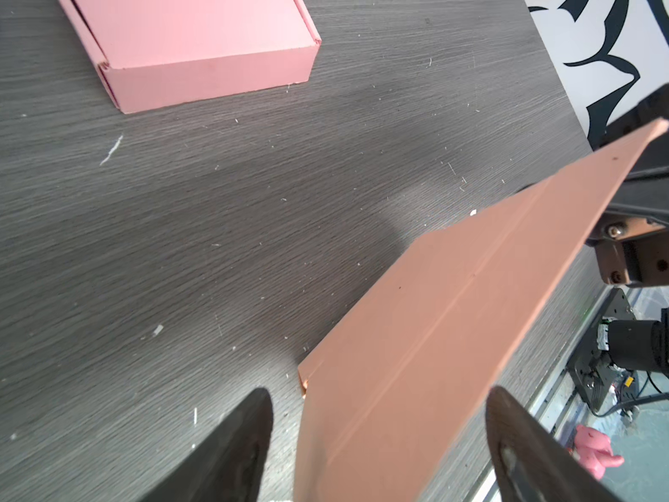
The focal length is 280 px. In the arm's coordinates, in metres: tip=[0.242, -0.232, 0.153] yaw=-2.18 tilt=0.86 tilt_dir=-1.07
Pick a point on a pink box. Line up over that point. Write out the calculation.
Pink box: at (171, 51)
Spot straight below the gripper: (285, 366)
Gap right in the image ≈ -0.096 m
Gap up in the image ≈ 0.184 m
Image right, in the arm's axes = (cos(yaw), sin(yaw)) = (cos(-2.18), sin(-2.18)) = (-0.572, -0.820)
Image up, in the arm's axes = (-sin(yaw), cos(yaw)) = (0.820, -0.572)
Move = gap right × image right + gap up × image up = -0.096 × (-0.572, -0.820) + 0.184 × (0.820, -0.572) = (0.206, -0.027) m
Target = tip + move = (0.242, -0.232) + (0.206, -0.027) = (0.448, -0.259) m
Length of the move = √(0.206² + (-0.027)²) = 0.208 m
Lined up to begin with (within 0.02 m)? 0.208 ≥ 0.02, so no
